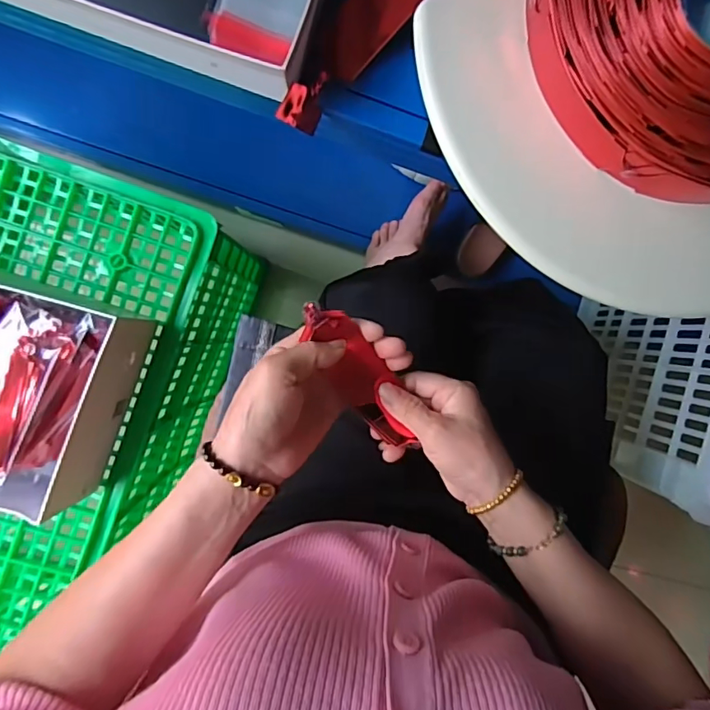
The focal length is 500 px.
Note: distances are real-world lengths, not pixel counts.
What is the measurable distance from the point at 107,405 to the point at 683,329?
2.232ft

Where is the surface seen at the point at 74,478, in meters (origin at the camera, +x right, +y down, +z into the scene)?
(-0.267, 0.119, 0.540)

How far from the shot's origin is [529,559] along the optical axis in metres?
0.343

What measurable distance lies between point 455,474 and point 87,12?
0.378 metres

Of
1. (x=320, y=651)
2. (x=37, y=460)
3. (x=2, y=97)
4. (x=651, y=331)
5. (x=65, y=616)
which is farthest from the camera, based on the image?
(x=2, y=97)

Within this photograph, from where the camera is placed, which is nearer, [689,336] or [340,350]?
[340,350]

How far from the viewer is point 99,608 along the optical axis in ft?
1.024

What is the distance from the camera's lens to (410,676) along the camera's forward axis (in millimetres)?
224

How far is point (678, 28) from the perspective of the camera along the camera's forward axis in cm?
30.4

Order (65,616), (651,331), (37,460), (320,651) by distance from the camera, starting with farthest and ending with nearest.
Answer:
1. (651,331)
2. (37,460)
3. (65,616)
4. (320,651)

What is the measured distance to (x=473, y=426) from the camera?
353mm

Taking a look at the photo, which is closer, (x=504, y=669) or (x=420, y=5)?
(x=504, y=669)

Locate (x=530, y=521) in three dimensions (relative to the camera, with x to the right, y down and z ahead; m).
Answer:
(0.123, 0.114, 0.339)

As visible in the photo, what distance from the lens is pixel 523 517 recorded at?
13.39 inches

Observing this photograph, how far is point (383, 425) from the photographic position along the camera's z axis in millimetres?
389

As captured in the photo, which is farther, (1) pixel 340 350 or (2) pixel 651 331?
(2) pixel 651 331

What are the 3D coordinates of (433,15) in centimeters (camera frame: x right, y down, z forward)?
(5.8, -24.0, 33.9)

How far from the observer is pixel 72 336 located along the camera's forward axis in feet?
1.734

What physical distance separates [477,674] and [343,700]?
0.061 metres

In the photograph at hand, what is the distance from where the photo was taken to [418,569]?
324 millimetres

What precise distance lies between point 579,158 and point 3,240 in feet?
1.981

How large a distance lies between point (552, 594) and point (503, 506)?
0.215 feet

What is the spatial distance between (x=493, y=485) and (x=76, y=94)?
916 mm
